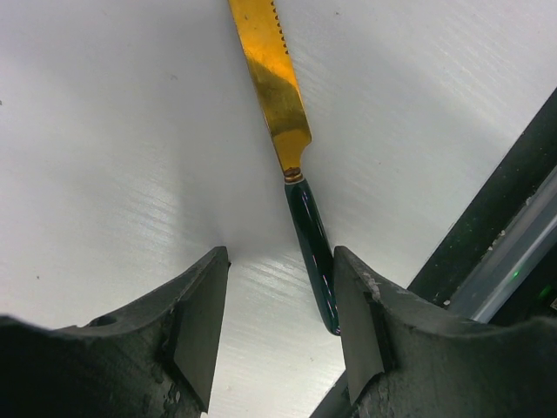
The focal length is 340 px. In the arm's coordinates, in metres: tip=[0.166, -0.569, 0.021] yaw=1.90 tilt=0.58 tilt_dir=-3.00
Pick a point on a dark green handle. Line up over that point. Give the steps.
Dark green handle: pixel (314, 244)
Where the gripper would land: (277, 250)
Error right in the picture ≈ 0.015 m
Error up in the picture ≈ 0.006 m
Picture right, in the arm's axes = (cos(yaw), sin(yaw)) = (cos(1.90), sin(1.90)) = (-0.323, 0.946)
Picture up, in the arm's axes = (-sin(yaw), cos(yaw)) = (-0.946, -0.323)
Move = error right * picture right + error up * picture up = 0.015 * (-0.323, 0.946) + 0.006 * (-0.946, -0.323) = (-0.011, 0.012) m
New position = tip + move = (0.166, -0.569) + (-0.011, 0.012) = (0.155, -0.557) m
Length of the move = sqrt((-0.011)^2 + 0.012^2) = 0.016 m
Lined up already (within 0.02 m)? 0.016 < 0.02, so yes
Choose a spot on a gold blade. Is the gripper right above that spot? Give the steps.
Gold blade: pixel (259, 30)
Where the gripper would land: (277, 250)
Error right in the picture ≈ -0.006 m
Error up in the picture ≈ 0.087 m
Picture right, in the arm's axes = (cos(yaw), sin(yaw)) = (cos(1.90), sin(1.90)) = (-0.323, 0.946)
Picture up, in the arm's axes = (-sin(yaw), cos(yaw)) = (-0.946, -0.323)
Move = error right * picture right + error up * picture up = -0.006 * (-0.323, 0.946) + 0.087 * (-0.946, -0.323) = (-0.080, -0.034) m
New position = tip + move = (0.166, -0.569) + (-0.080, -0.034) = (0.086, -0.603) m
Length of the move = sqrt((-0.080)^2 + (-0.034)^2) = 0.087 m
Lined up (within 0.02 m)? 0.087 >= 0.02, so no
